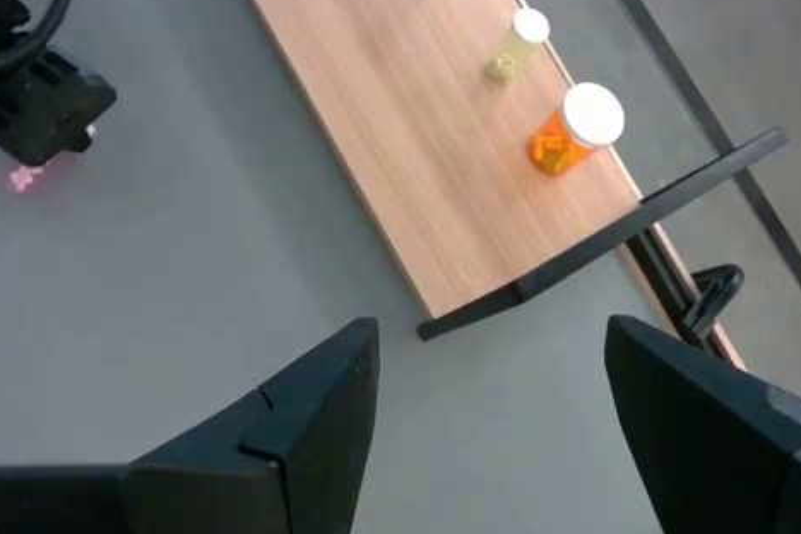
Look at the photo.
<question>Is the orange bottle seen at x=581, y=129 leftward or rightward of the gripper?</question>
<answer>right</answer>
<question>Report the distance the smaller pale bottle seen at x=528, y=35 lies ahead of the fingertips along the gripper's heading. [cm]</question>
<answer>30.6 cm</answer>
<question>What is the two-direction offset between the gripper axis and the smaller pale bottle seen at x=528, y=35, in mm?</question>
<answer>right 39 mm; up 61 mm</answer>
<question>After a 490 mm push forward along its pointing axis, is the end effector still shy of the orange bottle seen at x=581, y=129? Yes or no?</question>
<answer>no</answer>
